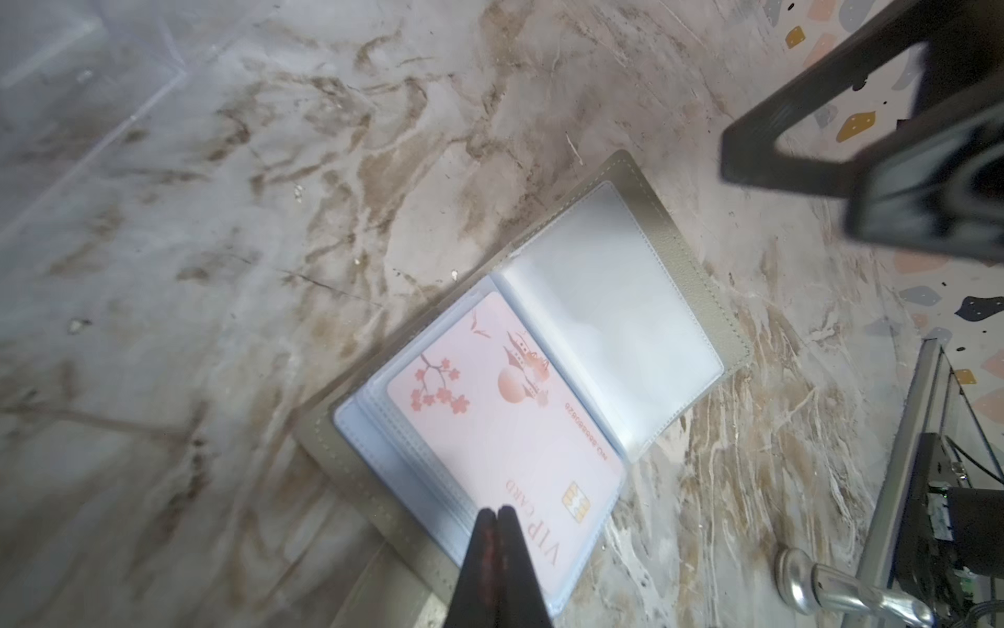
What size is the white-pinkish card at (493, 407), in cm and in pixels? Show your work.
Real size ≈ 8.7 cm
Endpoints: (438, 338), (592, 531)
Size in pixels = √((592 - 438)² + (531 - 338)²) = 247 px
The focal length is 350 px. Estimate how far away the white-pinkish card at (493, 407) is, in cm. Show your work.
Depth = focal length · real size / size in pixels = 350 · 8.7 / 247 = 12.3 cm
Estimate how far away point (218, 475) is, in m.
0.09
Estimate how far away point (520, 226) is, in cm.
16.2
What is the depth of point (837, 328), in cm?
32.2
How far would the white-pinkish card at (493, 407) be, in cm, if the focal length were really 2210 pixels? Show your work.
Depth = focal length · real size / size in pixels = 2210 · 8.7 / 247 = 77.8 cm
